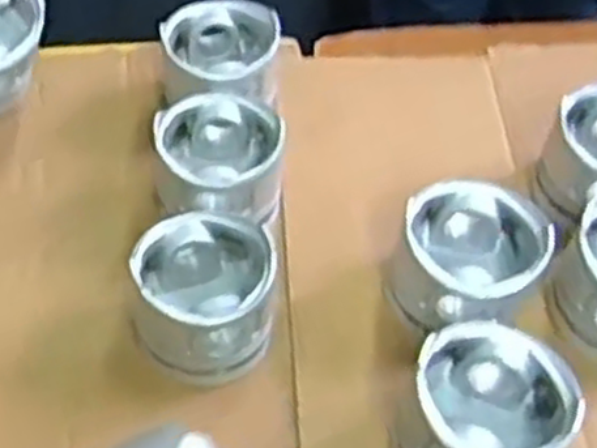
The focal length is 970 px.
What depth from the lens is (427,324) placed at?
740mm

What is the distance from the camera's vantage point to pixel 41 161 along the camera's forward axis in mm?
844

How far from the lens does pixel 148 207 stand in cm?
81.8

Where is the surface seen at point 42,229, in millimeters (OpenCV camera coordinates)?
(-217, 4, 801)

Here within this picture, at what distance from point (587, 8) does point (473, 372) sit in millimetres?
768

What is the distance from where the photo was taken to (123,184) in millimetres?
829

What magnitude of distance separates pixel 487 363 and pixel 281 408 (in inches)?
5.89

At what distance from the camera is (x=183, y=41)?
2.851ft

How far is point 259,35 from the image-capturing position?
2.866 feet

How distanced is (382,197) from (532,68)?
21.1 centimetres

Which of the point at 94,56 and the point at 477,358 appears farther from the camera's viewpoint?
the point at 94,56

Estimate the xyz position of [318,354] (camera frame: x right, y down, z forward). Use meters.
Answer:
(0.013, 0.098, 0.738)

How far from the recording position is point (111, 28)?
4.604 ft

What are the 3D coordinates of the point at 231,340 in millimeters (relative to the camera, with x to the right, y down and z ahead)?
(-49, 83, 693)

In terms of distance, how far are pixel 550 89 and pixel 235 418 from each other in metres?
0.442

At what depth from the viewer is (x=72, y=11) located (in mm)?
1381

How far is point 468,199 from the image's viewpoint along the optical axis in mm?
747

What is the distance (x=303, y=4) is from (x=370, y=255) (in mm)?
704

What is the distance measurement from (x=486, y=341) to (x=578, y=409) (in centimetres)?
7.2
